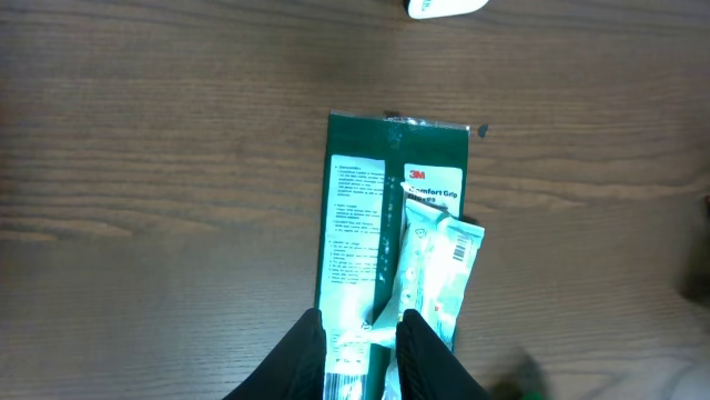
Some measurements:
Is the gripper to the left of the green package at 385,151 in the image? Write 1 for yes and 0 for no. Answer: 1
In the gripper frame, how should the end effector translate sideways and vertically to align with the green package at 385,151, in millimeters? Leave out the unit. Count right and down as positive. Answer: (27, 38)
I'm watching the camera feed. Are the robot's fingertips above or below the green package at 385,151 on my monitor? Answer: below
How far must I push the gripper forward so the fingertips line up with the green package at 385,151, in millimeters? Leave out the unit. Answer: 260
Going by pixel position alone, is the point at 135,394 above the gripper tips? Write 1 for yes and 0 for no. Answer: 0
